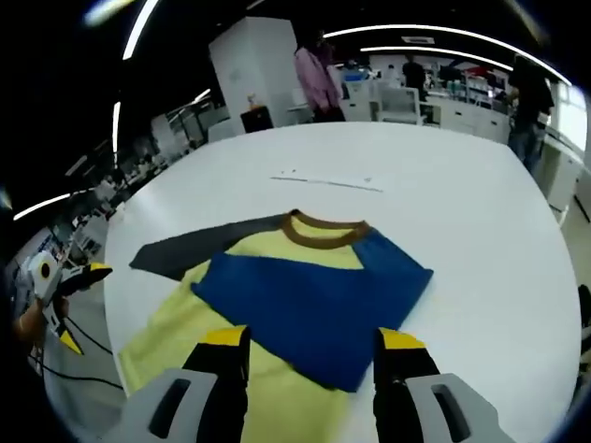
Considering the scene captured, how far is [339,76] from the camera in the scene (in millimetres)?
1905

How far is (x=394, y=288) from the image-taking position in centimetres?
18.5

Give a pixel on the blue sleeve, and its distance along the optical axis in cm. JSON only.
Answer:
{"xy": [315, 297], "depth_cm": 20.6}

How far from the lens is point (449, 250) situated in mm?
205

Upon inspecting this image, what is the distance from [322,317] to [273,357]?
67 millimetres

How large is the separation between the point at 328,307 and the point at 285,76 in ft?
10.768

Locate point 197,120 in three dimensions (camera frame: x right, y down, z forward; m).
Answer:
(-2.602, -2.730, 4.304)

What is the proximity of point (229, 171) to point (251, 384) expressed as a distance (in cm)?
67.5

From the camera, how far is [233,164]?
745 mm

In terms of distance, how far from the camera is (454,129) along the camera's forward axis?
135.4cm

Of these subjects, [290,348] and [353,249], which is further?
[353,249]

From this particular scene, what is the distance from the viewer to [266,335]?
0.603 ft

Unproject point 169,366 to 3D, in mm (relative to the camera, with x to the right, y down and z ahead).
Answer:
(-174, 186, 170)

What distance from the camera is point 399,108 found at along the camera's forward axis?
1607 mm

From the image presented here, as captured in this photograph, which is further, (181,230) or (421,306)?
(181,230)

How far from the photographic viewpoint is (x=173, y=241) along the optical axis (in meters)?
0.416

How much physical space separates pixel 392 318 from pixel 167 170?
72.61 inches

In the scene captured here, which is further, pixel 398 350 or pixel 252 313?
pixel 252 313
